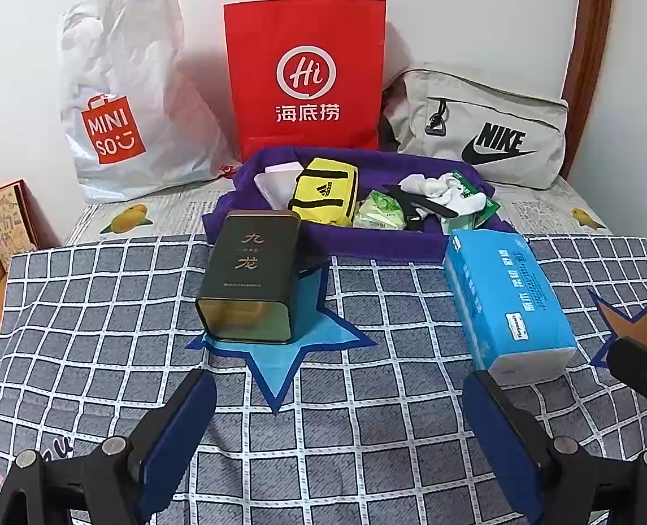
The grey Nike bag @ [487, 131] from the green-and-white packet @ [380, 215], distance, in metres? No need to be exact. Answer: Roughly 0.27 m.
Range to the dark tin @ [250, 278], in metres? No need to be exact. Answer: Roughly 0.28 m.
What is the direct line distance between the red paper bag @ [306, 74] and the spot at [371, 327], in metres? No need to be exact. Answer: Roughly 0.37 m.
